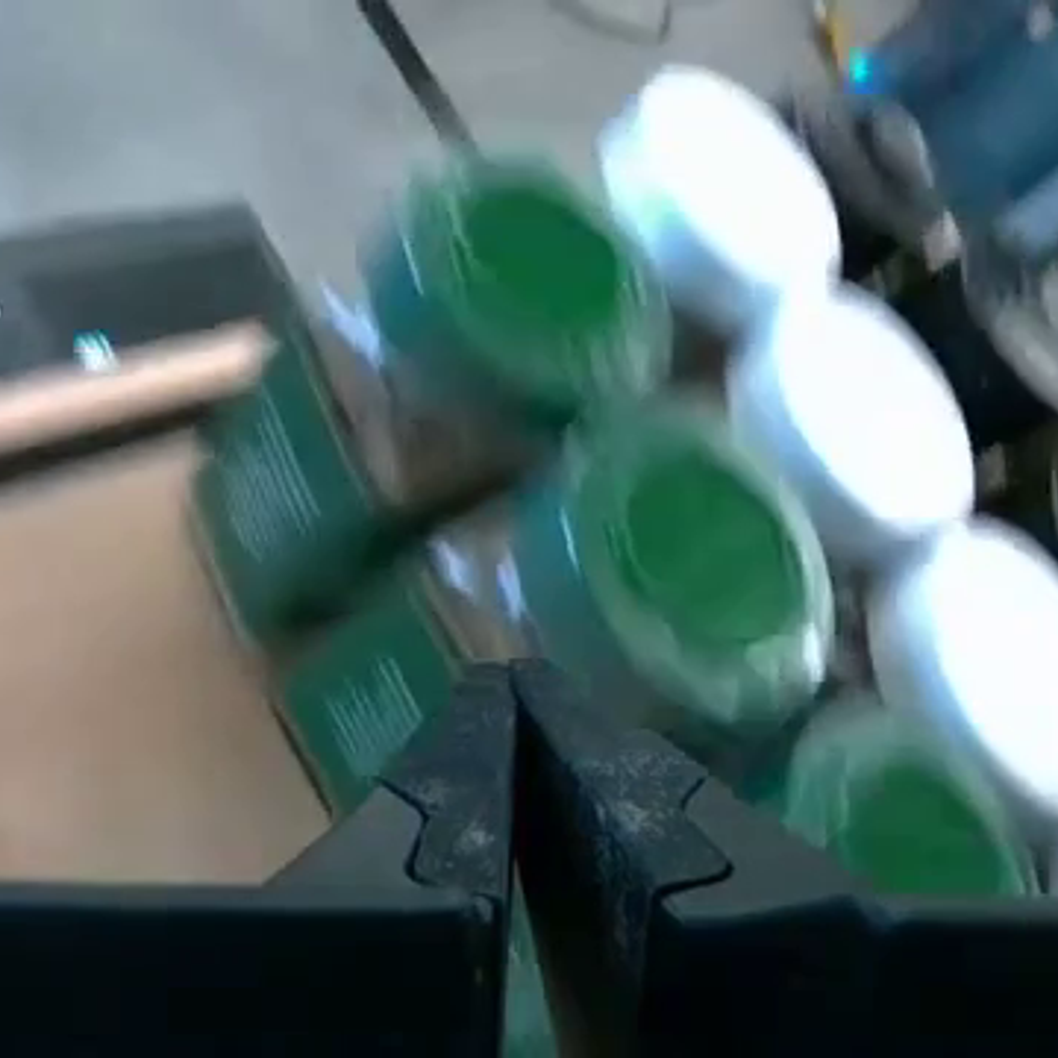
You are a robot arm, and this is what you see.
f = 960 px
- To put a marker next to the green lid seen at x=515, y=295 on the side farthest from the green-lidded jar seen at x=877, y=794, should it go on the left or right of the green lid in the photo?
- Left
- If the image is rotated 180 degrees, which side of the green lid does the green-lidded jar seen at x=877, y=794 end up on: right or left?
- Left
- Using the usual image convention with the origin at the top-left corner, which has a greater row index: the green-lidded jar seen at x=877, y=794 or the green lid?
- The green-lidded jar
